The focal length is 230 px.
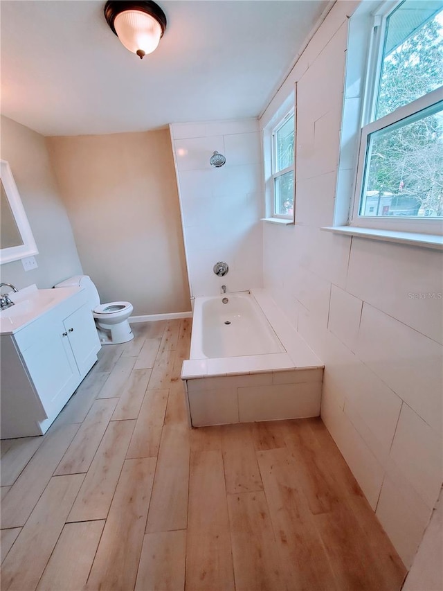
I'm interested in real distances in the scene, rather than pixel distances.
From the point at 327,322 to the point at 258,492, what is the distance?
3.24ft

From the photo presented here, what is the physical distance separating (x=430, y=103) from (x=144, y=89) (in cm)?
183

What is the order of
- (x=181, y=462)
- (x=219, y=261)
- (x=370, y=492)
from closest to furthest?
(x=370, y=492)
(x=181, y=462)
(x=219, y=261)

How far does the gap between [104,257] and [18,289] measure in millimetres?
1071

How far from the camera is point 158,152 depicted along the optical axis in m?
2.62

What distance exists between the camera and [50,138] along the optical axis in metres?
2.50

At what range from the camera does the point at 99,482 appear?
4.12 ft

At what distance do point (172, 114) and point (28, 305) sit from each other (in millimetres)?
2152

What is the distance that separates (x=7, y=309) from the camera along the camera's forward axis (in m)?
1.77

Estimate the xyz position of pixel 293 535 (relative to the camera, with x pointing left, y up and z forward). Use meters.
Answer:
(-0.32, -1.06, 1.00)

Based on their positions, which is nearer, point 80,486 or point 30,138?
point 80,486

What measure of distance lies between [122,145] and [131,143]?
105 millimetres

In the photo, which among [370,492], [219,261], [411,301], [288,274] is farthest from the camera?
[219,261]

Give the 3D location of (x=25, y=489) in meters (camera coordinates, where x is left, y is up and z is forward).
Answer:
(1.08, -1.06, 1.24)

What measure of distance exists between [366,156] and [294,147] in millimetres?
679

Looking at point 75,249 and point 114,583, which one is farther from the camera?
point 75,249

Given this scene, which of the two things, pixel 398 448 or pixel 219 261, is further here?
pixel 219 261

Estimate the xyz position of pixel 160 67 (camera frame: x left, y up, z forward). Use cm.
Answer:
(39, 146, 145)

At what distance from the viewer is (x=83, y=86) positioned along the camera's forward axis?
1603mm

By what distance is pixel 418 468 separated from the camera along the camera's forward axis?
0.79 metres

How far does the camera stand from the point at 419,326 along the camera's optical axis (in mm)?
759

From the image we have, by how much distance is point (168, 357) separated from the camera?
7.77 feet

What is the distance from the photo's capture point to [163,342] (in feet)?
8.70
